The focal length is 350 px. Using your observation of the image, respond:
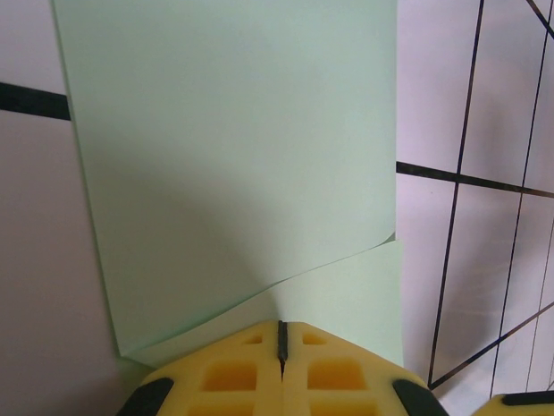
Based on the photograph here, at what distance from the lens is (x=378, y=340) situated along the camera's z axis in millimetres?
130

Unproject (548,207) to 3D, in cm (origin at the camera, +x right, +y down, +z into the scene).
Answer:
(21.3, -0.1, 27.4)

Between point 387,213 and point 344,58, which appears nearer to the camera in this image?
point 344,58

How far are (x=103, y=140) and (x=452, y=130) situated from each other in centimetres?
13.8

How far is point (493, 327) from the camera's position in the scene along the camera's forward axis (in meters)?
0.222

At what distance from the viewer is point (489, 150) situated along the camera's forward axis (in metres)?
0.179

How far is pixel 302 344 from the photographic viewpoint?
0.255 feet

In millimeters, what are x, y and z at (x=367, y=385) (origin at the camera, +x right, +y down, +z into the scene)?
(16, 32, 63)

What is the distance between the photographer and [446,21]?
0.440ft

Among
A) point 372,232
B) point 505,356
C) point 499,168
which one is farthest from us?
point 505,356

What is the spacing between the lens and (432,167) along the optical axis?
14.1 cm

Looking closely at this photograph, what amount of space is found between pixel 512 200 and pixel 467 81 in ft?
0.329

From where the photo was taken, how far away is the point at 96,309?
6.4 cm

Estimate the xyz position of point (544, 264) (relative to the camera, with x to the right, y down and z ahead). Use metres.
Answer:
(0.222, 0.047, 0.289)

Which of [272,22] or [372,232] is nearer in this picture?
[272,22]

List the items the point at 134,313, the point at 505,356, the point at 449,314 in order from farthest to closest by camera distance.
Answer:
the point at 505,356 > the point at 449,314 > the point at 134,313

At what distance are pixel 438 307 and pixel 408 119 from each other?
0.294 ft

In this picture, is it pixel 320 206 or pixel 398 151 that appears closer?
pixel 320 206

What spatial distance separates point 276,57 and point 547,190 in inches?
10.85

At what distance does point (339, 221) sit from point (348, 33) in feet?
0.176

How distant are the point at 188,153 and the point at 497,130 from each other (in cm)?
17.5

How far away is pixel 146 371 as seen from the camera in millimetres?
73

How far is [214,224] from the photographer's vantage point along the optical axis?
7.9 cm
